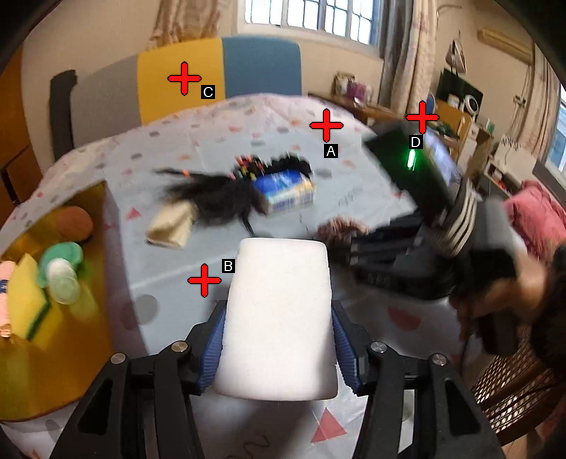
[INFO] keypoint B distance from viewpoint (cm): 19
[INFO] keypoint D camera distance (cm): 124
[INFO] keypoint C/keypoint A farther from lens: keypoint C
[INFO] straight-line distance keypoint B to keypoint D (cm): 195
